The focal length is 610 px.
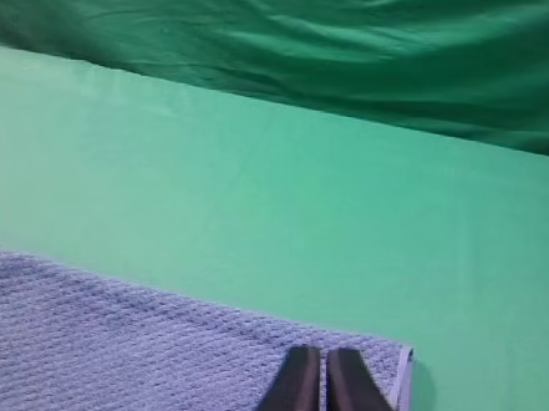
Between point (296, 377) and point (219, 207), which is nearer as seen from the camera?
point (296, 377)

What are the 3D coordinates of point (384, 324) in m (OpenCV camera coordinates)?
(0.095, 0.103, 0.524)

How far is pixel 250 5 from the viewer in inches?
28.17

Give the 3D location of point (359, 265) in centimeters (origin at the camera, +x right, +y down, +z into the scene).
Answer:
(7.9, 5.7, 56.9)

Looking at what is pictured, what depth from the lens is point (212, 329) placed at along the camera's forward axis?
51.6 centimetres

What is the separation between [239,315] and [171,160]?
244mm

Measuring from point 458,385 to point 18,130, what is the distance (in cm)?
58.2

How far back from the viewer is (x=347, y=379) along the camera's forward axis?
100 millimetres

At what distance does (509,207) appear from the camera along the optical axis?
23.52 inches

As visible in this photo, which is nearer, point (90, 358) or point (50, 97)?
point (90, 358)

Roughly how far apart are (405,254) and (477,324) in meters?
0.095

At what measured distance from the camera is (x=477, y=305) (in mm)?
526

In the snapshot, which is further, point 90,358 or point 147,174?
point 147,174

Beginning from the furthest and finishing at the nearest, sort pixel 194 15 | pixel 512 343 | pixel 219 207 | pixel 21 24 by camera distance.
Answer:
pixel 21 24 > pixel 194 15 > pixel 219 207 > pixel 512 343

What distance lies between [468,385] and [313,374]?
0.420 m

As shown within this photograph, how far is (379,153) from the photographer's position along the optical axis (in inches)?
26.40

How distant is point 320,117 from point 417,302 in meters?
0.277

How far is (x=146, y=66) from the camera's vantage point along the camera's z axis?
2.758ft

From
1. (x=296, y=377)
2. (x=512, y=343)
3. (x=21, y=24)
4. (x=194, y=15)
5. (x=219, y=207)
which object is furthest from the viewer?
(x=21, y=24)

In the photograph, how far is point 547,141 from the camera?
0.664 m

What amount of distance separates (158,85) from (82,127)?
4.34 inches

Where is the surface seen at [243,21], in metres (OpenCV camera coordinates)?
(-0.036, -0.218, 0.738)

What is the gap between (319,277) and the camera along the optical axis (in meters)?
0.566
